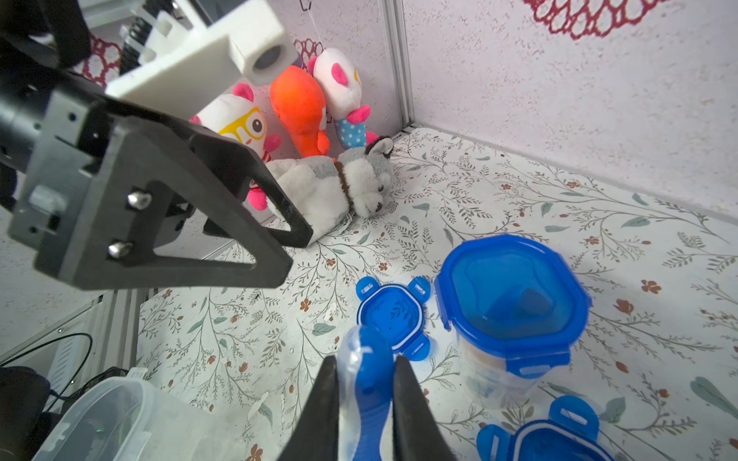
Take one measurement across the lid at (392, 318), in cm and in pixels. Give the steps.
True size ≈ 8.6 cm
Endpoints: (357, 318), (424, 319)
Size in the image = √((424 − 357)² + (319 − 318)²) = 67 px
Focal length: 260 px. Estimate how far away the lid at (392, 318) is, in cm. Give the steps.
Depth = focal length × true size ÷ size in the image = 260 × 8.6 ÷ 67 = 33.4 cm
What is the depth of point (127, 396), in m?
0.21
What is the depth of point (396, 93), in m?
0.70
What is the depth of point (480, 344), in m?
0.15
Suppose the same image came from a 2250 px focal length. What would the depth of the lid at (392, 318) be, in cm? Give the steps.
Depth = focal length × true size ÷ size in the image = 2250 × 8.6 ÷ 67 = 288.8 cm
